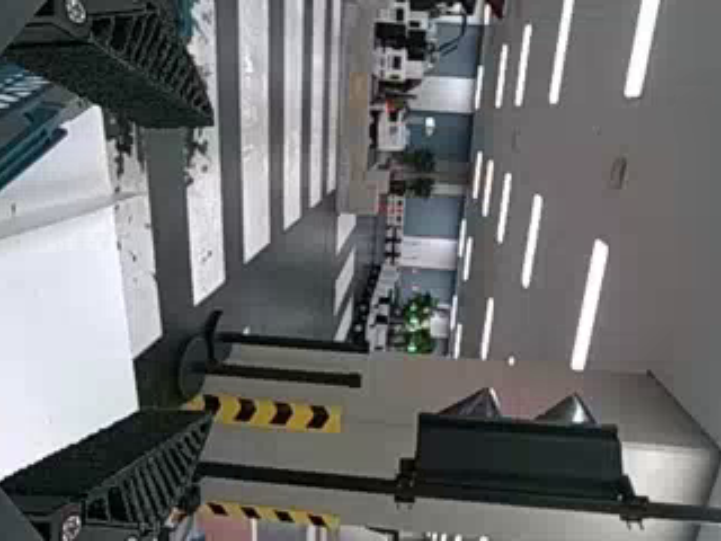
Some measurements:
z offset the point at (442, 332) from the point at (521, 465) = 40 feet
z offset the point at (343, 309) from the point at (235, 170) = 17 feet
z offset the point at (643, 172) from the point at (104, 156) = 9 feet
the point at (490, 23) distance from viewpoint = 40 feet
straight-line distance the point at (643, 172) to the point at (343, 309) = 18 feet
